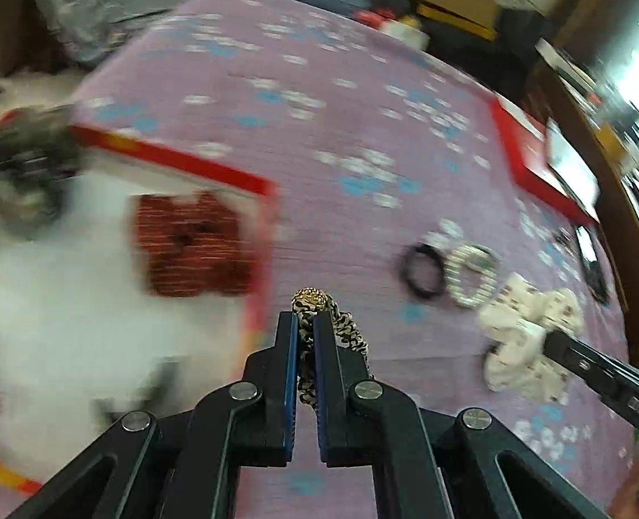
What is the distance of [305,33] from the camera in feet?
1.570

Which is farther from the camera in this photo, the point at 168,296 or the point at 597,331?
the point at 597,331

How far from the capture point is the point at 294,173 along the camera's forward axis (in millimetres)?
327

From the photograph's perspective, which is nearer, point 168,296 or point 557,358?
point 557,358

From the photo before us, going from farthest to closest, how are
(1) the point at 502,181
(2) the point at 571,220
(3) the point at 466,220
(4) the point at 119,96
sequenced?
(2) the point at 571,220
(1) the point at 502,181
(3) the point at 466,220
(4) the point at 119,96

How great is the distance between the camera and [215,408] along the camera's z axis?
6.9 centimetres

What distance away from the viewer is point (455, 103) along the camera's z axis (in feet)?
1.792

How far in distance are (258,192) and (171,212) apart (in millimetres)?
85

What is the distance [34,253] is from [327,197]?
26.2 cm

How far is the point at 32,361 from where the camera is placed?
0.162m

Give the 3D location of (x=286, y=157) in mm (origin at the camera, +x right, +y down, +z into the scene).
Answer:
(-32, -101, 334)

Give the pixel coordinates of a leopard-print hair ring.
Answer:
(341,331)

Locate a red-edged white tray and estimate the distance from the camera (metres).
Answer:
(173, 156), 0.254 metres

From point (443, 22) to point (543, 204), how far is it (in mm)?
972

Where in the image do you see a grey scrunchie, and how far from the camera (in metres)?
[27, 170], 0.171 metres

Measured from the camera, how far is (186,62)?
347mm

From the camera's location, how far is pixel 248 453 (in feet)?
0.210

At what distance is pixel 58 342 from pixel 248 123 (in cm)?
27.3

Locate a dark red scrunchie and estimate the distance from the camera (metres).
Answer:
[193,243], 0.219 metres

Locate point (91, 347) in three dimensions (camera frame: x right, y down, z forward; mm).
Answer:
(-148, 61, 186)

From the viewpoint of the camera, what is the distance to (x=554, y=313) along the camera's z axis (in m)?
0.192
